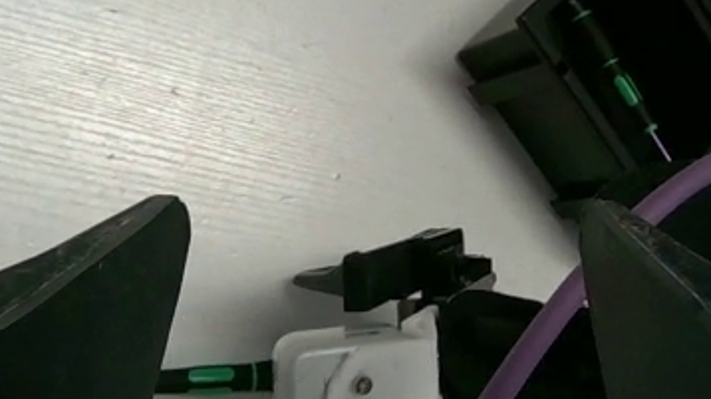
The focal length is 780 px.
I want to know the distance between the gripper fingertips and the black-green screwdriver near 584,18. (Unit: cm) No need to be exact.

37 centimetres, roughly.

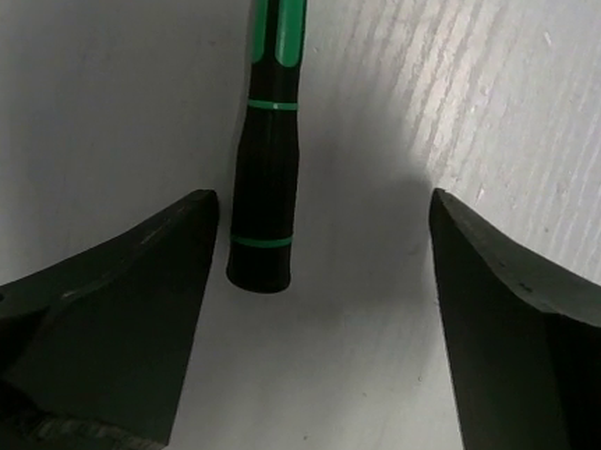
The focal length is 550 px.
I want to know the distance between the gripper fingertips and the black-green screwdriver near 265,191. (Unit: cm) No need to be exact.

2 centimetres, roughly.

